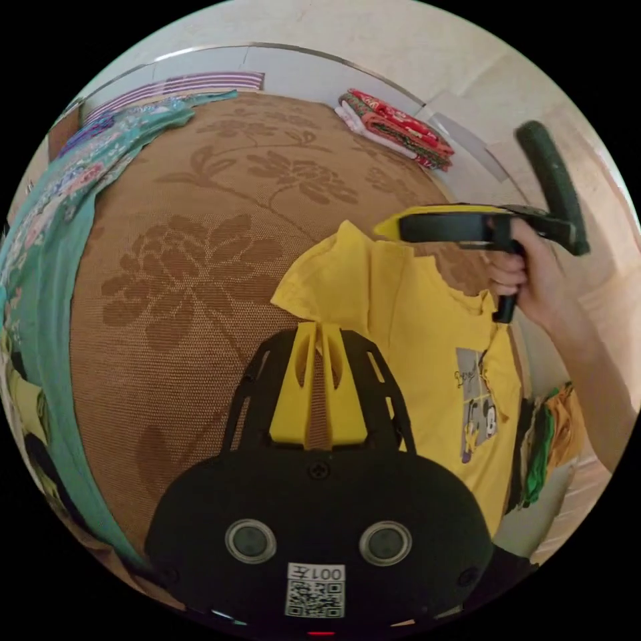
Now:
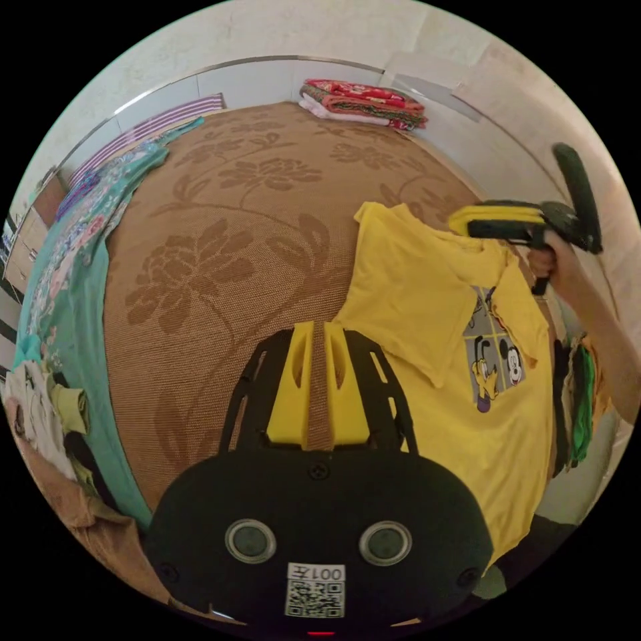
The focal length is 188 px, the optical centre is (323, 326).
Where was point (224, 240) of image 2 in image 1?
[246, 243]
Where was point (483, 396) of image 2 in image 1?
[467, 451]
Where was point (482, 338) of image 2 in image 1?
[473, 401]
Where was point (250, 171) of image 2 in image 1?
[284, 167]
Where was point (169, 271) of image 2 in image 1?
[168, 263]
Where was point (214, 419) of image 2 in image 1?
hidden
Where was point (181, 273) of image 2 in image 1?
[184, 271]
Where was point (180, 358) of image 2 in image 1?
[173, 390]
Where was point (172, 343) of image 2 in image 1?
[162, 367]
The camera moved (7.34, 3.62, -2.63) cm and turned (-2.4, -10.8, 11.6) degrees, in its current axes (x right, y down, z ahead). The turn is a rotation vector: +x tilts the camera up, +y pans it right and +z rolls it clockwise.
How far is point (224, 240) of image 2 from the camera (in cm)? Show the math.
Match in image 1: (246, 243)
Lens distortion: too large to triangulate
Estimated depth ≈ 23.8 cm
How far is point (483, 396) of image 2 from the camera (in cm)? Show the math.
Match in image 1: (467, 451)
Lens distortion: too large to triangulate
Estimated depth ≈ 20.1 cm
